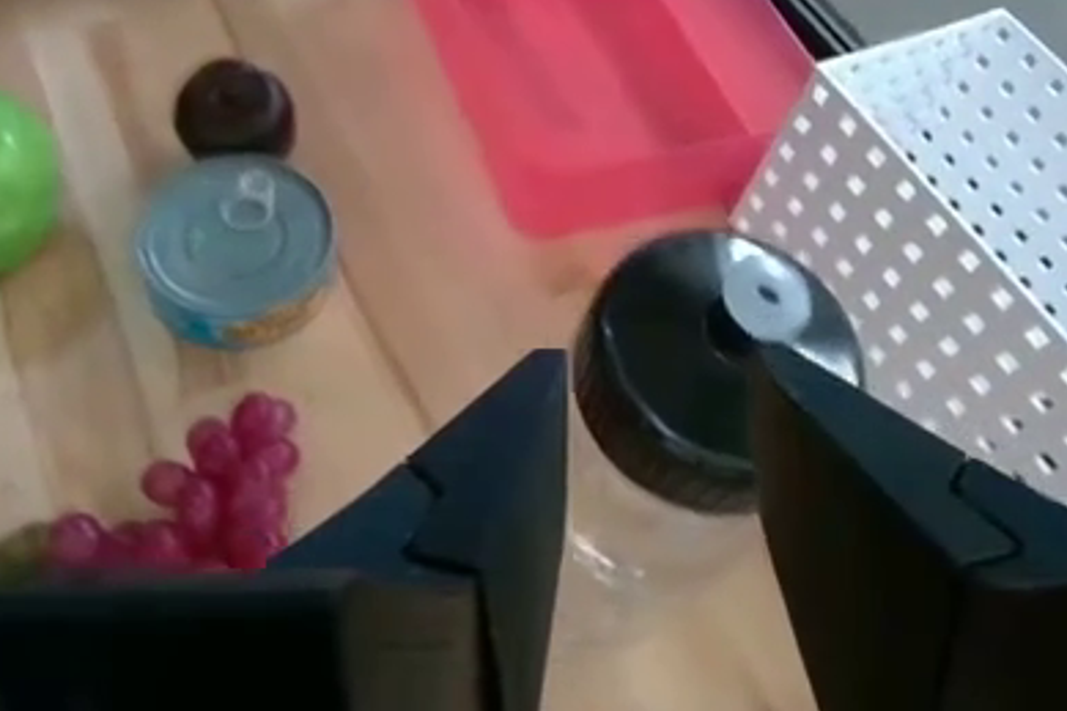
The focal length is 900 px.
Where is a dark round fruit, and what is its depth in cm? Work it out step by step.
Location: (231, 102)
Opposite edges: (176, 109), (291, 105)
Apparent span = √((291 − 176)² + (109 − 105)²) = 115 px
Physical span ≈ 5.2 cm
Distance from the camera = focal length × physical span / apparent span = 900 × 5.2 / 115 = 40.7 cm
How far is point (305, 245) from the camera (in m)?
0.396
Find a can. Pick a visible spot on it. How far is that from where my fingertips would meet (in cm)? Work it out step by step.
Where the fingertips would meet: at (677, 396), depth ≈ 10.9 cm
Can: at (231, 245), depth ≈ 38.7 cm
Ahead = object depth − fingertip depth = 38.7 − 10.9 = 27.8 cm
Right of the fingertips ≈ -16.6 cm
Down from the fingertips ≈ -1.7 cm
Total distance = √(ahead² + right² + down²) = √(27.8² + (-16.6)² + (-1.7)²) = 32.4 cm
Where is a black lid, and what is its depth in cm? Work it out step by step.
Location: (709, 295)
Opposite edges: (615, 466), (793, 261)
Apparent span = √((793 − 615)² + (466 − 261)²) = 271 px
Physical span ≈ 6.0 cm
Distance from the camera = focal length × physical span / apparent span = 900 × 6.0 / 271 = 19.9 cm
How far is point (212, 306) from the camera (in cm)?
37.1
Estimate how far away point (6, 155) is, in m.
0.356
